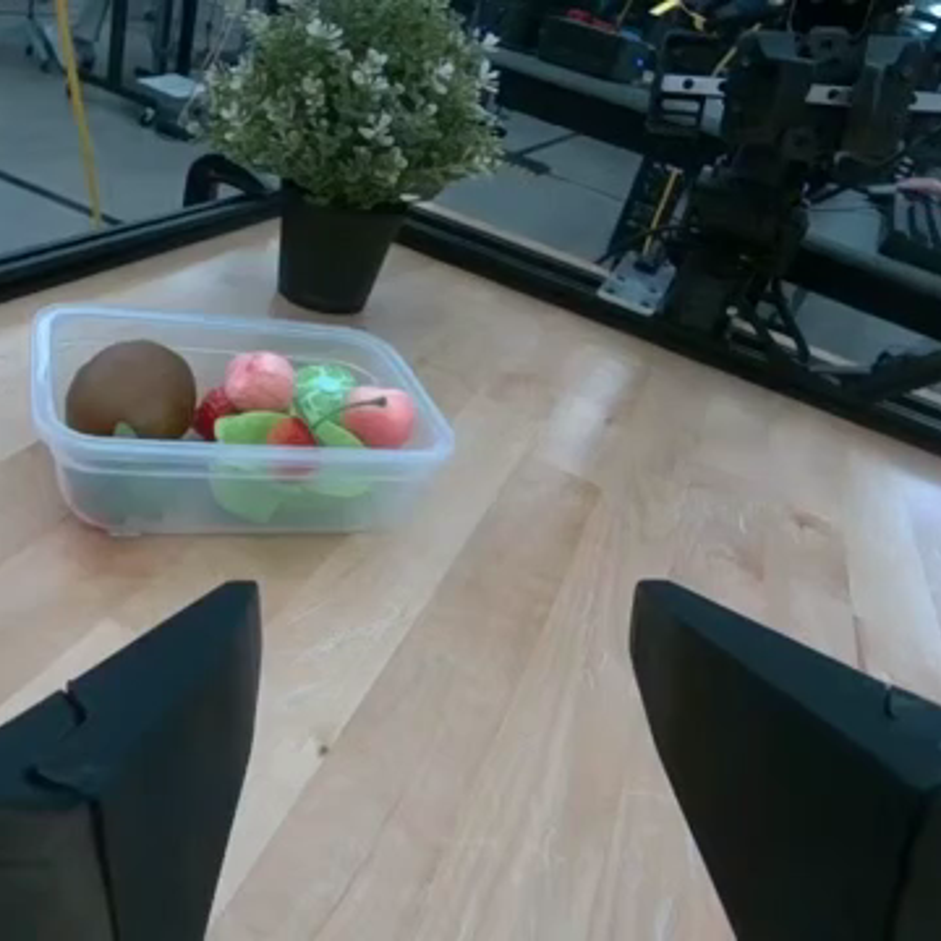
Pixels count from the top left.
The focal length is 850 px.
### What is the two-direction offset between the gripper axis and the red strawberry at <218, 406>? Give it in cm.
It's 8.2 centimeters to the left and 4.3 centimeters down in the gripper's frame.

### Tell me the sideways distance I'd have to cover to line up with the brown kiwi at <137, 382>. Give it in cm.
I'd say 11.3 centimeters to the left.

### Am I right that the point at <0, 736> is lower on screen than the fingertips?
Yes.

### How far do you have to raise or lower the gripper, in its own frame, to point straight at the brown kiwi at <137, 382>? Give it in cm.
The gripper's vertical error to the brown kiwi at <137, 382>, expressed in its own frame, is 2.9 centimeters down.

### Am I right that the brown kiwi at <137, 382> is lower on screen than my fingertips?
No.

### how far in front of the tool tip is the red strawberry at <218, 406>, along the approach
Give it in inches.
Roughly 10.6 inches.

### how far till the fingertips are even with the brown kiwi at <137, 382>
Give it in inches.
10.0 inches from the fingertips.

